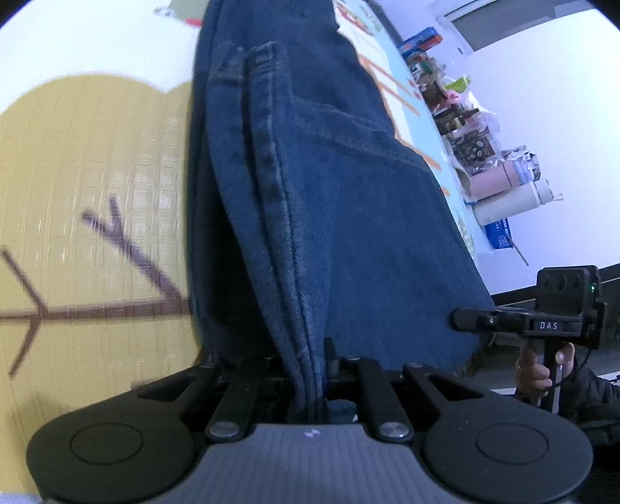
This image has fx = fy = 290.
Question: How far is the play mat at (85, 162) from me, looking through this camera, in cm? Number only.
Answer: 12.7

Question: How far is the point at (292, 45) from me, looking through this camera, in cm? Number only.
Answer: 25.7

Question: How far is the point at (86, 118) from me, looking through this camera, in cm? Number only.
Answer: 12.6

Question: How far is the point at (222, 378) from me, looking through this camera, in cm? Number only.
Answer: 8.8

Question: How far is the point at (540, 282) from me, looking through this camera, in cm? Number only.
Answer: 28.3

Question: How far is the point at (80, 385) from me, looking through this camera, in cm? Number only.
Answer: 11.0

